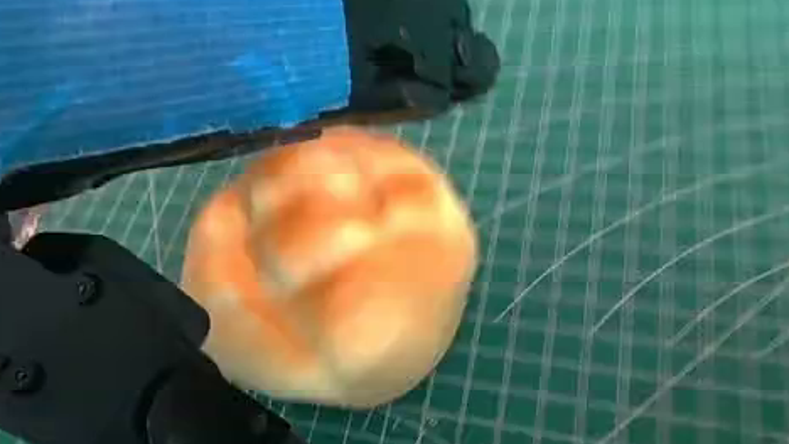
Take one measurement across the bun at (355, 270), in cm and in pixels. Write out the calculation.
Real span ~ 6.9 cm
Opposite edges: (190, 235), (467, 295)
Span in the image = sqrt((467 - 190)**2 + (295 - 235)**2) = 283 px
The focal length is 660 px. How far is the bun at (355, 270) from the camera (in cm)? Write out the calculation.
Depth = focal length * real span / span in the image = 660 * 6.9 / 283 = 16.1 cm
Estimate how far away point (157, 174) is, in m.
0.239
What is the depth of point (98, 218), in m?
0.232
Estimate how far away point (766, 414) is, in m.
0.152
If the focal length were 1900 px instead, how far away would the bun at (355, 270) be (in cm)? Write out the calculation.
Depth = focal length * real span / span in the image = 1900 * 6.9 / 283 = 46.3 cm
